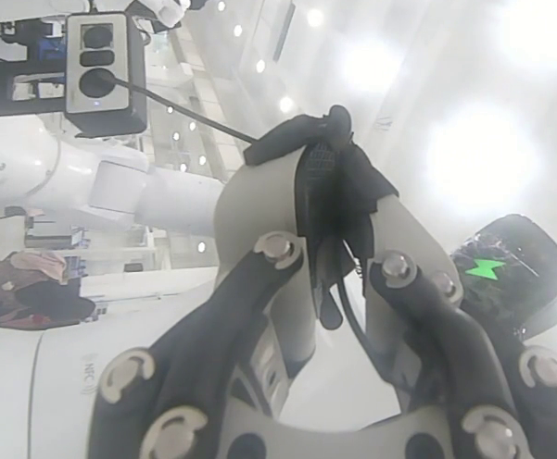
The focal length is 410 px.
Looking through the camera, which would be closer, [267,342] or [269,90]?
[267,342]

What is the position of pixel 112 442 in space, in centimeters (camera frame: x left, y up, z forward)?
(2.5, -3.3, 7.9)

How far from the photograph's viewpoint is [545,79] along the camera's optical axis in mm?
3042

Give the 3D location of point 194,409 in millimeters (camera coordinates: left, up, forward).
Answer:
(12, -28, 76)

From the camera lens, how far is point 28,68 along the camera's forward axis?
249 millimetres

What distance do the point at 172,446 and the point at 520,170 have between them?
3.973 m

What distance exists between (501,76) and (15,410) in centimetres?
414.0

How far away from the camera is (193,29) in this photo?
7284 mm

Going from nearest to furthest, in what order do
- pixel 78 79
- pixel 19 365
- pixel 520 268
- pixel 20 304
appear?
pixel 78 79, pixel 19 365, pixel 520 268, pixel 20 304

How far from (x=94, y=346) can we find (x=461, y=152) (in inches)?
163.96

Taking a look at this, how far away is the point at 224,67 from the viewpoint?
285.32 inches

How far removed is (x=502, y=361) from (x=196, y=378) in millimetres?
56

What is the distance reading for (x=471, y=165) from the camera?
12.587ft

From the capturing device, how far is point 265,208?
12.0 cm

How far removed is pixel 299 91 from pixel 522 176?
375.0 centimetres

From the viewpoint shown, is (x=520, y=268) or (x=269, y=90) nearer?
(x=520, y=268)

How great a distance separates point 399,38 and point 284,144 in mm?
5084

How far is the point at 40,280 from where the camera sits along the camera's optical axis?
4210 mm

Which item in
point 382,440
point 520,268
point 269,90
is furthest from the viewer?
point 269,90

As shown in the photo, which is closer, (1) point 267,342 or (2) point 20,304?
(1) point 267,342

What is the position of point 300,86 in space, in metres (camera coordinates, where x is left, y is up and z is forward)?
(-0.369, 2.253, 6.119)

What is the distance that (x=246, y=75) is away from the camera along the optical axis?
7.113 meters

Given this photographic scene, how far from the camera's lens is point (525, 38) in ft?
10.399
